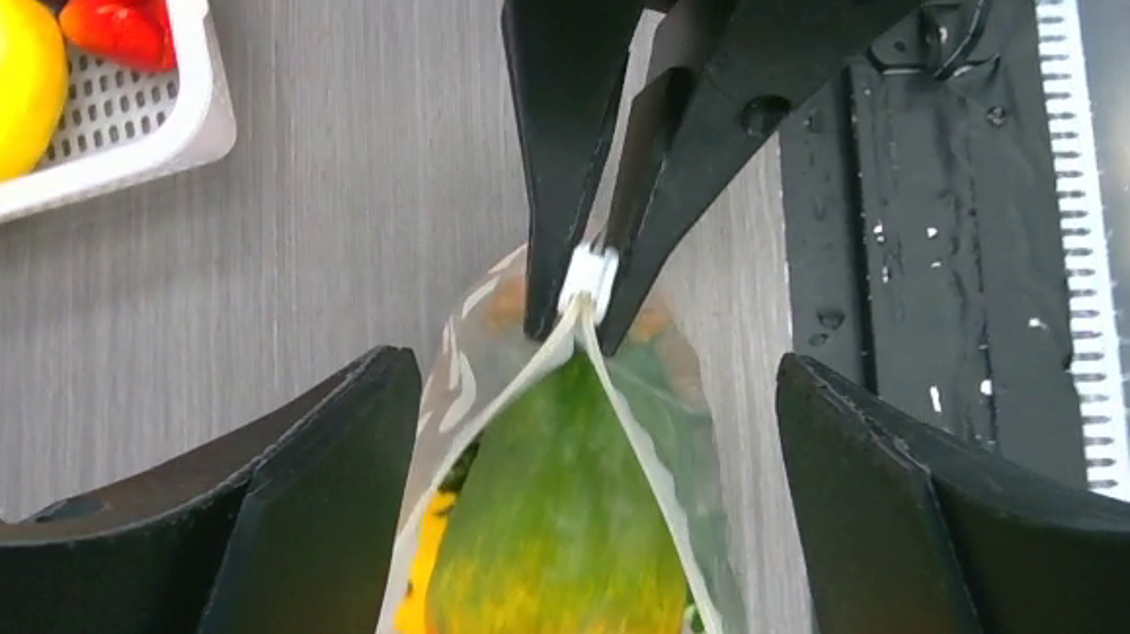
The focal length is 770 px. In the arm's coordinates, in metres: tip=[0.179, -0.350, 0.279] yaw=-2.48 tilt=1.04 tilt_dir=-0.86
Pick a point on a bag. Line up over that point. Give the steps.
Bag: pixel (678, 471)
Where the gripper would land: (597, 370)
Error right in the picture ≈ 0.016 m
Error up in the picture ≈ -0.023 m
Picture right, in the arm's axes = (cos(yaw), sin(yaw)) = (cos(-2.48), sin(-2.48)) = (-0.789, -0.614)
Picture up, in the arm's axes = (-sin(yaw), cos(yaw)) = (0.614, -0.789)
Move = error right × picture right + error up × picture up = 0.016 × (-0.789, -0.614) + (-0.023) × (0.614, -0.789) = (-0.027, 0.008) m
New position = tip + move = (0.179, -0.350) + (-0.027, 0.008) = (0.152, -0.342) m
Distance to move = √((-0.027)² + 0.008²) = 0.028 m
Lined up to begin with (within 0.02 m)? 0.028 ≥ 0.02, so no
